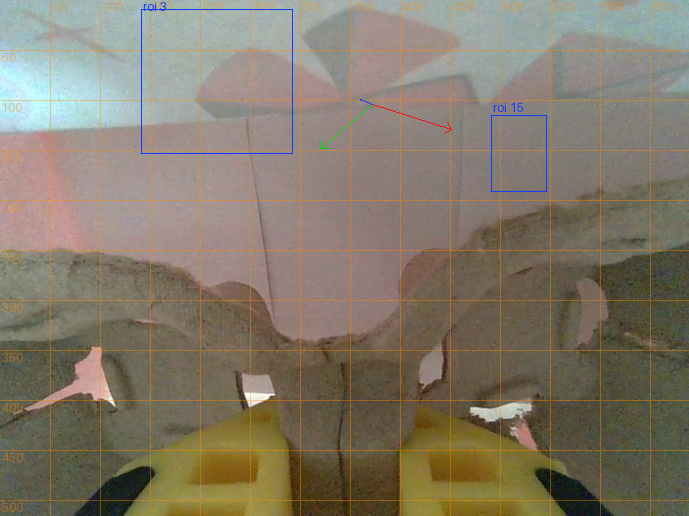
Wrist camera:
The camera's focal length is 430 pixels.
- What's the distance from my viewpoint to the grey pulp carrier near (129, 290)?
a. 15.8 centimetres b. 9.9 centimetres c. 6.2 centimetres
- c
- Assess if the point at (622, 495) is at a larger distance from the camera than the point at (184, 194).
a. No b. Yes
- a
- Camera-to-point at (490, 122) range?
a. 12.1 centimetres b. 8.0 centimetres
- a
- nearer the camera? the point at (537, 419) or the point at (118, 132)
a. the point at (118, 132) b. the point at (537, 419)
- b
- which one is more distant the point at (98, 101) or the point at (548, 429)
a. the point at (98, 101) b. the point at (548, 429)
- a
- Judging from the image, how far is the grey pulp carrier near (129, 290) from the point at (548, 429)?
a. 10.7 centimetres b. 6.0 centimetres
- a
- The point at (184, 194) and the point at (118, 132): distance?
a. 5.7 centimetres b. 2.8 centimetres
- b
